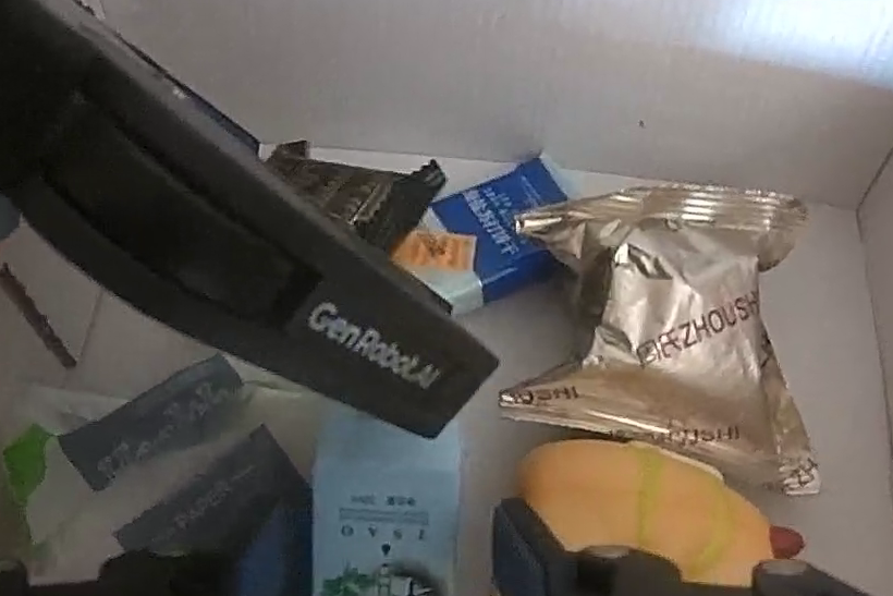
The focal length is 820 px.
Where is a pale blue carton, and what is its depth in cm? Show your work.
Location: (383, 563)
Endpoints: (314, 574), (454, 576)
Size in the image = sqrt((454 - 314)^2 + (576 - 574)^2) = 140 px
Physical size: about 2.8 cm
Distance from the camera = focal length * physical size / size in the image = 820 * 2.8 / 140 = 16.4 cm
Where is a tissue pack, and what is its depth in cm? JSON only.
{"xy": [149, 454], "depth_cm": 17.2}
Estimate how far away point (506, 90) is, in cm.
23.9
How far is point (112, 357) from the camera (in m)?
0.233
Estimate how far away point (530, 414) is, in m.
0.188
